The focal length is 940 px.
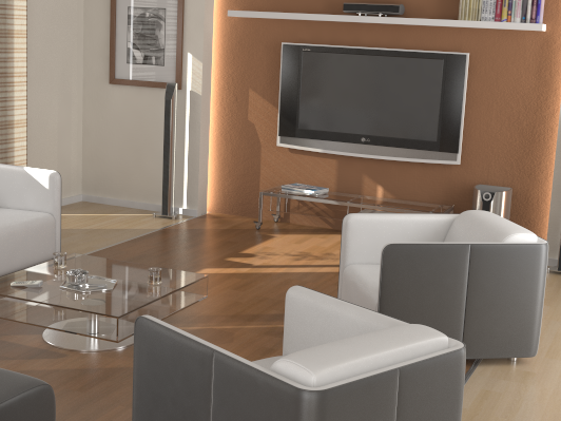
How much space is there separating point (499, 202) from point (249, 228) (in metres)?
2.09

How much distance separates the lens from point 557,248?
7.07 m

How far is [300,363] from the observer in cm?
278

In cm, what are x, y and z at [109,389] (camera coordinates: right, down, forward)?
(-79, 82, 431)

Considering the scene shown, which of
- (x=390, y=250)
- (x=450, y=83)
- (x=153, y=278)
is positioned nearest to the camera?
(x=390, y=250)

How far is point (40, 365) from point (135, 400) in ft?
4.54

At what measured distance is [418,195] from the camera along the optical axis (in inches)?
303

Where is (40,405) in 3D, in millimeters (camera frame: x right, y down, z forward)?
(-893, 726, 3493)

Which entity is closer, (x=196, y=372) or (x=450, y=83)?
(x=196, y=372)

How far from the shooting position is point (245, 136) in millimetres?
8249

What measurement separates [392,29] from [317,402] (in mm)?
5356

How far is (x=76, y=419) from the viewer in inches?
157

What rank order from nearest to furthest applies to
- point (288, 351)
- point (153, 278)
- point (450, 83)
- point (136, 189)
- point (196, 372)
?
1. point (196, 372)
2. point (288, 351)
3. point (153, 278)
4. point (450, 83)
5. point (136, 189)

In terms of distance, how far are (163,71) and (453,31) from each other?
8.31 ft

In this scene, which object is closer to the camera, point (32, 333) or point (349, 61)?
point (32, 333)

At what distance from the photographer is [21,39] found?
767 cm

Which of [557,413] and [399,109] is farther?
[399,109]

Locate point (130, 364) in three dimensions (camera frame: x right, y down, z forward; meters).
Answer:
(-0.74, 0.76, 4.64)

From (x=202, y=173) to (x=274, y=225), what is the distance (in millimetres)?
807

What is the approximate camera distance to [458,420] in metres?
3.14

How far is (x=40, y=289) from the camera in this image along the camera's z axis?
4.79m

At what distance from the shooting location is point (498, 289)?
475cm

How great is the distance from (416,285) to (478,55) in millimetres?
3229
